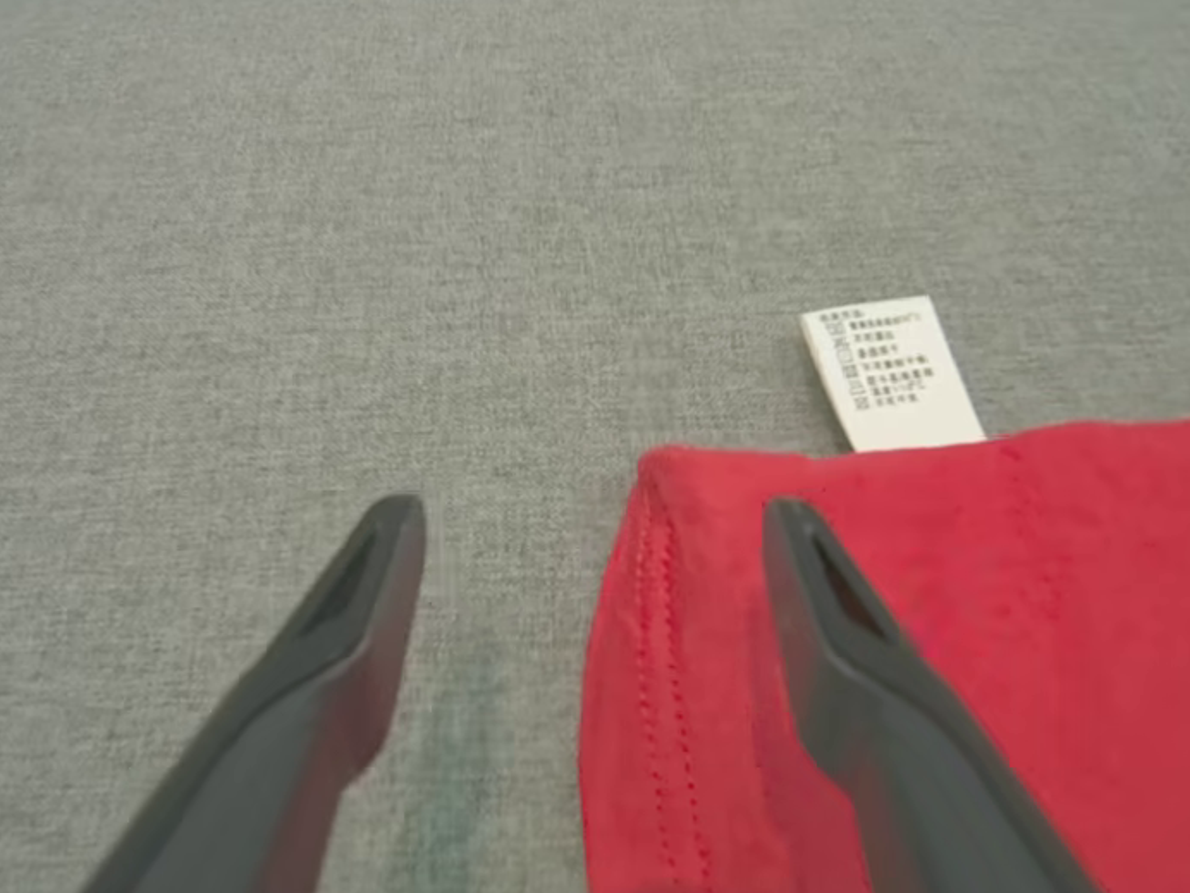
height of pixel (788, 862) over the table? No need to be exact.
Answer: approximately 0 in
